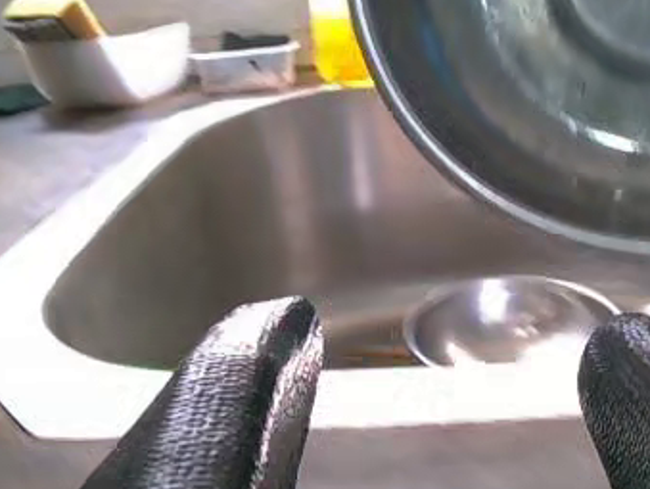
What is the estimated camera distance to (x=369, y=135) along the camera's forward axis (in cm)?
65.0

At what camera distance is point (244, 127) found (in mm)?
593

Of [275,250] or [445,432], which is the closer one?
[445,432]

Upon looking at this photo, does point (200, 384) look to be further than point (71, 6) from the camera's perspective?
No

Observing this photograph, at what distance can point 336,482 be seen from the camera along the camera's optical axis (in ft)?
0.60

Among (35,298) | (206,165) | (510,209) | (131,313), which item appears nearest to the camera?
(510,209)

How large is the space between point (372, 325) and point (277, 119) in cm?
18.1

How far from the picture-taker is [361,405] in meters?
0.21

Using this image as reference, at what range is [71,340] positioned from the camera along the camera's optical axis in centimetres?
31.3

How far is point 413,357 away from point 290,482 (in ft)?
1.48

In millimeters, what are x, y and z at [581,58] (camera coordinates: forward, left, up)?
(183, -61, 44)

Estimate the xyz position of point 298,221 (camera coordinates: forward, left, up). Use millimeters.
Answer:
(634, 21, 18)

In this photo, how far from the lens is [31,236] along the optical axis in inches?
14.90

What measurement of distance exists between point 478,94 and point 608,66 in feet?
0.10

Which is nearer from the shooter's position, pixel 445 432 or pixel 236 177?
pixel 445 432

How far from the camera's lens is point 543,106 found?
18.3 centimetres

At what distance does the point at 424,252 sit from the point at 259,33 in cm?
24.2

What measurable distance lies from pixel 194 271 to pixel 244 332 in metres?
0.42

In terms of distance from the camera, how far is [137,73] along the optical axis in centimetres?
62.1

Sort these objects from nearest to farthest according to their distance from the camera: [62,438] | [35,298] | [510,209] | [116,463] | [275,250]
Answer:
[116,463], [510,209], [62,438], [35,298], [275,250]

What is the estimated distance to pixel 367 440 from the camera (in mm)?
197

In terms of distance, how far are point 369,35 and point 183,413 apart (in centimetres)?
12.3

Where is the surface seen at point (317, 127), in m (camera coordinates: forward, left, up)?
(0.636, 0.005, 0.093)
